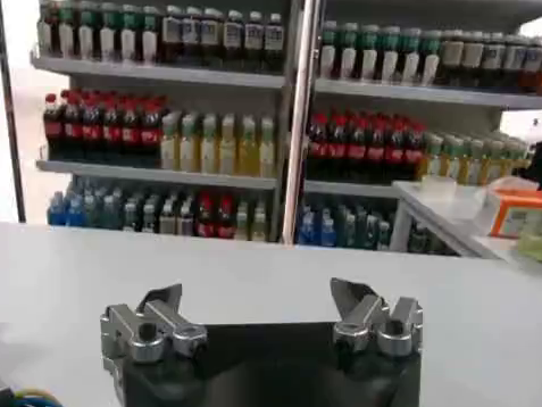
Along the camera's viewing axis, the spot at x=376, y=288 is 55.7 centimeters out.
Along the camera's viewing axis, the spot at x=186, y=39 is 128.7 centimeters out.
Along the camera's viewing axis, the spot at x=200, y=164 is 138.7 centimeters out.
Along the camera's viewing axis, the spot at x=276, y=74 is 133.2 centimeters out.
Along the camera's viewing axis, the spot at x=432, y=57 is 133.0 centimeters out.
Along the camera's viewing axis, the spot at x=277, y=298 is 49.8 centimeters out.
